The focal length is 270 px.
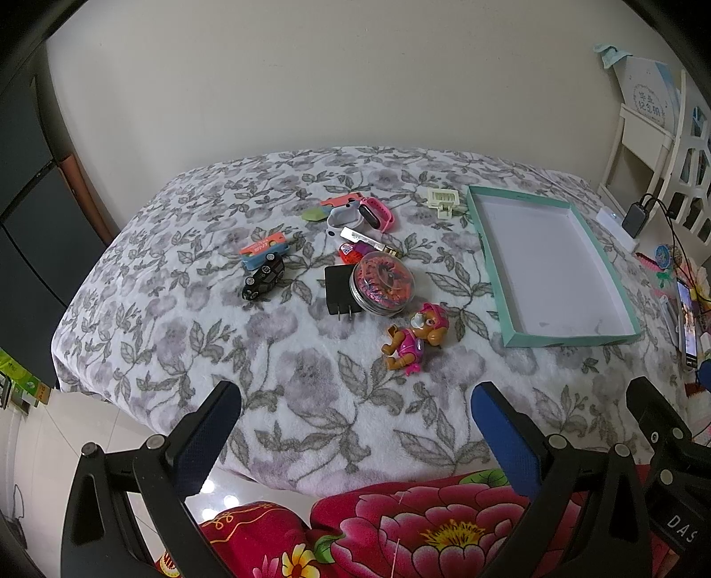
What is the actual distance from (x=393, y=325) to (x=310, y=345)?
3.67 inches

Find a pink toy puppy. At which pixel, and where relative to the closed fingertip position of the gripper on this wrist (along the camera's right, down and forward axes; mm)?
(416, 340), offset (60, -1, 127)

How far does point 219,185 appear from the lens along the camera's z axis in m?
0.585

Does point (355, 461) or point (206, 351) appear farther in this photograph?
point (206, 351)

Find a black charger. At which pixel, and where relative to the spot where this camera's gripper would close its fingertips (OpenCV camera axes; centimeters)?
(340, 289), offset (-1.5, -5.3, 17.5)

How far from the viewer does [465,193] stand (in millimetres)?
451

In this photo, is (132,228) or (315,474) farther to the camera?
(132,228)

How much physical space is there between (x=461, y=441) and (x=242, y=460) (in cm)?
21.0

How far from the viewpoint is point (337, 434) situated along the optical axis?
0.234m

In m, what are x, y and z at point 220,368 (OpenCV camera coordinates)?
(-0.155, 0.073, 0.284)

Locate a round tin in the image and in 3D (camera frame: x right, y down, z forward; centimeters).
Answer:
(383, 282), at (3.1, -2.4, 28.9)

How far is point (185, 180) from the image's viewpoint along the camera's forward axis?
670 millimetres

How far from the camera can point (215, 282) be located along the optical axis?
37.0 centimetres

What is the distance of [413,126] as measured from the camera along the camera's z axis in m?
0.563

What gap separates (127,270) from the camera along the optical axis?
0.434m

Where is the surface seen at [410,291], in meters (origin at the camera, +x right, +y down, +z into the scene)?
(0.062, -0.015, 0.296)

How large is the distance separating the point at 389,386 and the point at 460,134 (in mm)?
626

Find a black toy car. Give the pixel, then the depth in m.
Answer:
(263, 277), 0.329 m

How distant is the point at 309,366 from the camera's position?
11.01 inches

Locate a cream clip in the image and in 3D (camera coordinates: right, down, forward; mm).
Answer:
(445, 200), at (150, -174, 411)

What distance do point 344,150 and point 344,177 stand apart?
17.1 cm

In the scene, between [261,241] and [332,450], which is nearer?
[332,450]

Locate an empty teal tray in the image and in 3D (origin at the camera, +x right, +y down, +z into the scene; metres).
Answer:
[573,340], at (0.253, 0.040, 0.237)
